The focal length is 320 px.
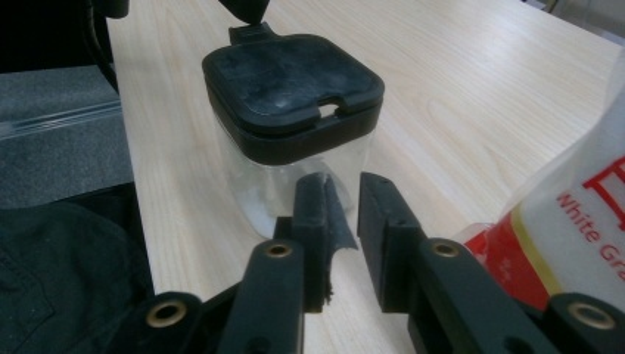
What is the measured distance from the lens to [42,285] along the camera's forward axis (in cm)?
23.5

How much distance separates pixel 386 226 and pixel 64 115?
61.15 inches

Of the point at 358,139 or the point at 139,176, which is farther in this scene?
the point at 139,176

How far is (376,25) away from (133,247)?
0.371 metres

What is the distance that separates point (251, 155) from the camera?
135 mm

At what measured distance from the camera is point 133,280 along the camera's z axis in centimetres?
26.0

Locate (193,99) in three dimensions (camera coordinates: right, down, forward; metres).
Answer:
(-0.103, -0.067, 0.278)

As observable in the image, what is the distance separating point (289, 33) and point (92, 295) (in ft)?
1.059

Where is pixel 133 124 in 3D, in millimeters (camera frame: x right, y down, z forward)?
(-140, -41, 250)

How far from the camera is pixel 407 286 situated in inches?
2.94

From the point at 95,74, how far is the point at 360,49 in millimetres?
1536

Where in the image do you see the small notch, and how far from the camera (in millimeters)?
[335,108], 142 millimeters

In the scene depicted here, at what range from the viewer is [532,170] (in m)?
0.246

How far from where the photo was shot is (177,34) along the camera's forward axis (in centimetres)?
35.4

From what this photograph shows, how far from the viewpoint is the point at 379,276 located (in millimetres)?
78

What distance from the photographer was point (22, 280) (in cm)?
23.4

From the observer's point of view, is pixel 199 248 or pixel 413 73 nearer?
pixel 199 248

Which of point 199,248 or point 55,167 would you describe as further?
point 55,167
